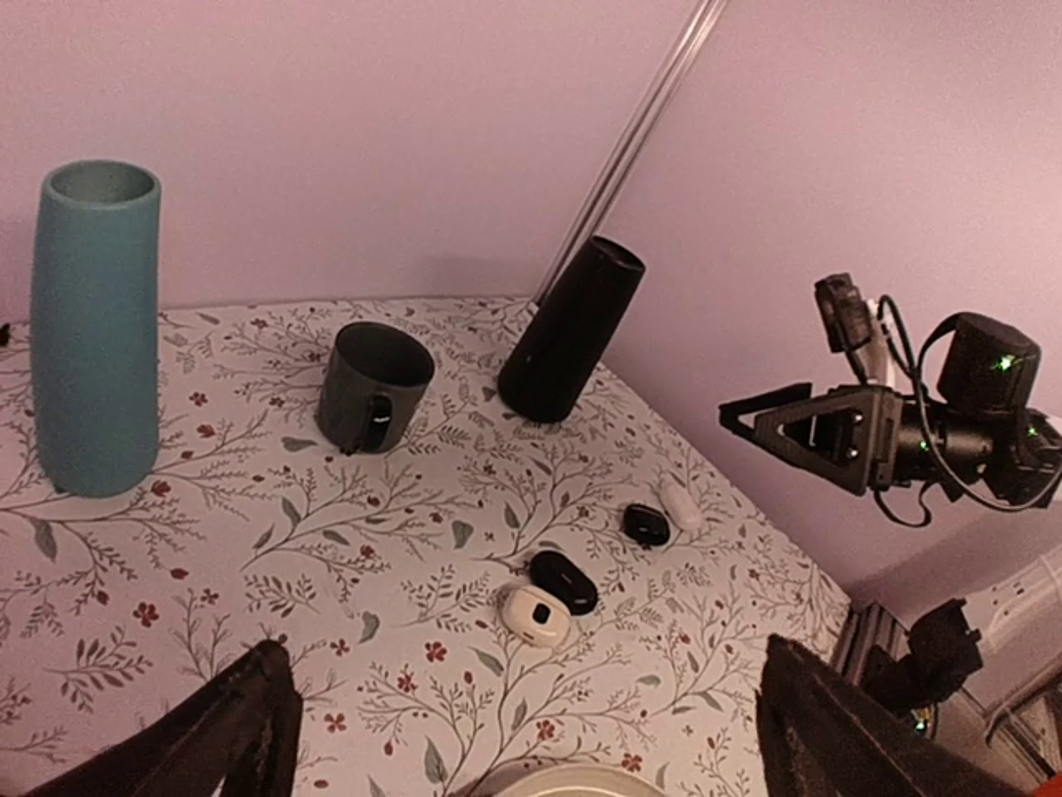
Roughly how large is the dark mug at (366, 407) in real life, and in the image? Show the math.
Physical size: about 11.9 cm
Endpoints: (352, 452), (394, 328)
Size in pixels = sqrt((394 - 352)^2 + (452 - 328)^2) = 131 px
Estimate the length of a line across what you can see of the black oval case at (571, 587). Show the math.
Physical size: about 6.7 cm
Endpoints: (533, 556), (595, 606)
Size in pixels = sqrt((595 - 533)^2 + (606 - 556)^2) = 80 px
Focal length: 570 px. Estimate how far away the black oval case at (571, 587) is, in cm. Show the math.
Depth = focal length * physical size / size in pixels = 570 * 6.7 / 80 = 47.7 cm
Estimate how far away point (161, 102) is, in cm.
37.1
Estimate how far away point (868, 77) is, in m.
0.602
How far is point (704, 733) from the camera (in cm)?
39.7
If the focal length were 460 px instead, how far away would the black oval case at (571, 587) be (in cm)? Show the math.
Depth = focal length * physical size / size in pixels = 460 * 6.7 / 80 = 38.5 cm
